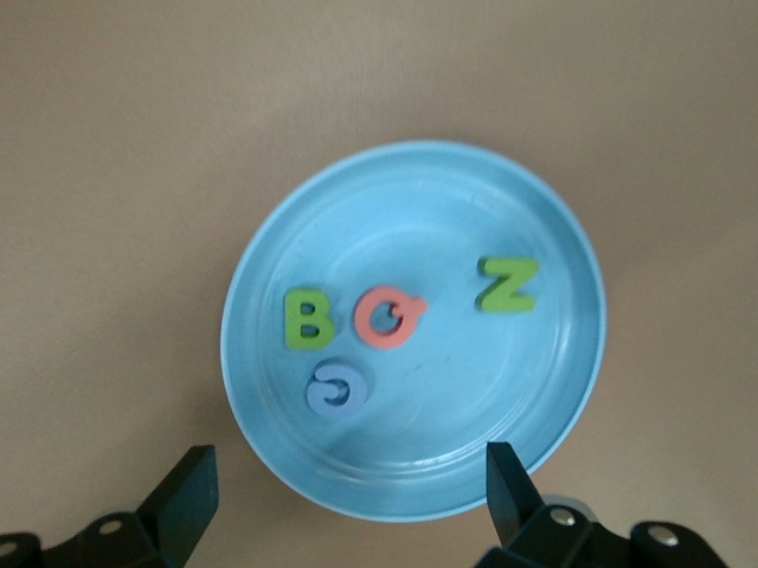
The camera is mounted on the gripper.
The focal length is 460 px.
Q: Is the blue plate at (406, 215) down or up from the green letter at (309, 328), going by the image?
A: up
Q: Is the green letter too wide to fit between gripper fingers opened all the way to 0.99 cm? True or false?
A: True
